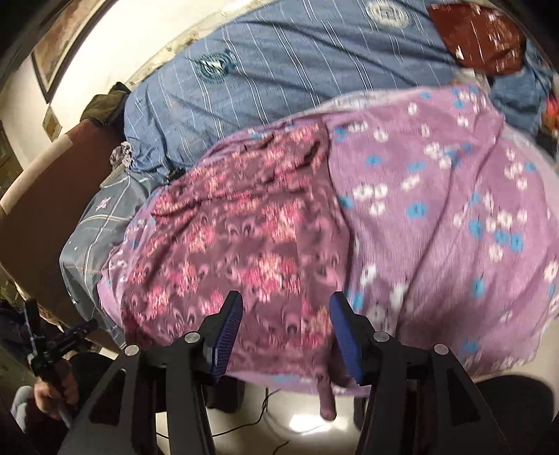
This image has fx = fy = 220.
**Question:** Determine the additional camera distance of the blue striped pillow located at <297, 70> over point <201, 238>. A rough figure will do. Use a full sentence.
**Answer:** The depth of the blue striped pillow located at <297, 70> exceeds that of point <201, 238> by 14 cm.

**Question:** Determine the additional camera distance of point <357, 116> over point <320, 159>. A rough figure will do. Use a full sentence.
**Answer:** The depth of point <357, 116> exceeds that of point <320, 159> by 7 cm.

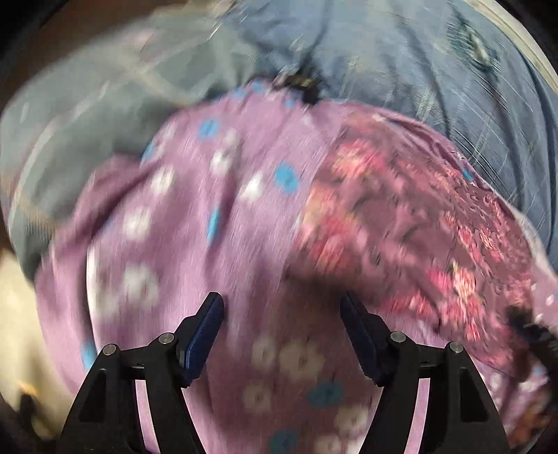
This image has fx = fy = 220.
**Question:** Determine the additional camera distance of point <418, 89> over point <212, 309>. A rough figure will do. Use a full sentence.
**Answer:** The depth of point <418, 89> exceeds that of point <212, 309> by 14 cm.

